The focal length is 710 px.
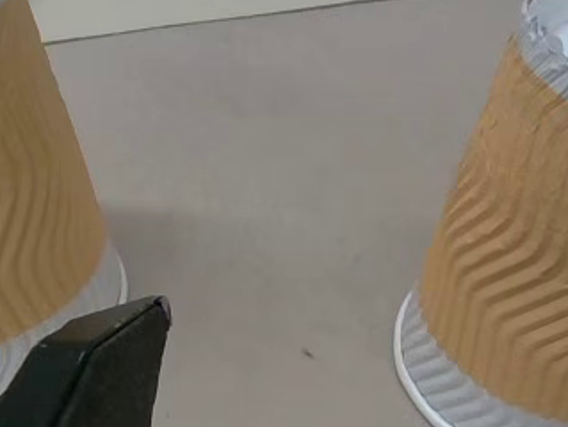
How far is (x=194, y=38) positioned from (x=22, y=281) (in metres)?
0.163

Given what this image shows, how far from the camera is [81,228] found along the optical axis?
0.163 meters

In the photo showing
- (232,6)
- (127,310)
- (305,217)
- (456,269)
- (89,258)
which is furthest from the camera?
(232,6)

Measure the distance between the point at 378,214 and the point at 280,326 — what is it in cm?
5.3

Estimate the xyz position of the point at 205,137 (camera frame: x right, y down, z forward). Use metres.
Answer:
(-0.025, -0.025, 0.239)

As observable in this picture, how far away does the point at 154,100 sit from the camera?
10.03 inches

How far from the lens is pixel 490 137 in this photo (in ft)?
0.438

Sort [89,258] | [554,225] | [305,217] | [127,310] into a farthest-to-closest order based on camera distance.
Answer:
[305,217] > [89,258] > [554,225] > [127,310]

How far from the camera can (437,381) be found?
157mm

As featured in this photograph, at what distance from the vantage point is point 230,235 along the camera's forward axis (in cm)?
20.4

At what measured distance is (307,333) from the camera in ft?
0.578

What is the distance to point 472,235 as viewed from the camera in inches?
5.47

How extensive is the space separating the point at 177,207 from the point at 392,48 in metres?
0.126

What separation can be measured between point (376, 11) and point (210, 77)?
3.60 inches

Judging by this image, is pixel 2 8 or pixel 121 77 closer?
pixel 2 8

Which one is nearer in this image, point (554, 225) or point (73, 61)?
point (554, 225)

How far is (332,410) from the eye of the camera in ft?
0.522

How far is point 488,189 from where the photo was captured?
0.134 m

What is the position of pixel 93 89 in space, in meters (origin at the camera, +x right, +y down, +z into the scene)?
(-0.066, -0.043, 0.259)

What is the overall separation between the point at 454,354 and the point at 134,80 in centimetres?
16.6

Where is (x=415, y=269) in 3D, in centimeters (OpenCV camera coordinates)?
(3.7, 1.6, 19.4)

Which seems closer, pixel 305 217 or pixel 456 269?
pixel 456 269

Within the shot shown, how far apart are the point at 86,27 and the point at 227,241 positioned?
0.456 feet
